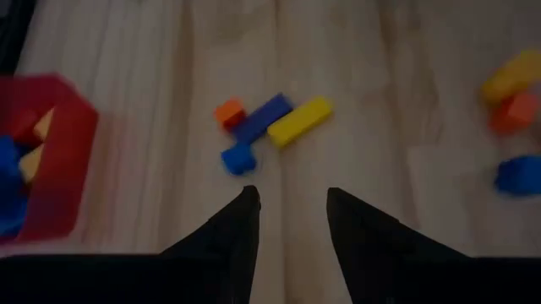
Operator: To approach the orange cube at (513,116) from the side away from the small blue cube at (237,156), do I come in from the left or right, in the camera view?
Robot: right
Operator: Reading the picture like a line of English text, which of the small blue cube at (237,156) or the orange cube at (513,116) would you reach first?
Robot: the small blue cube
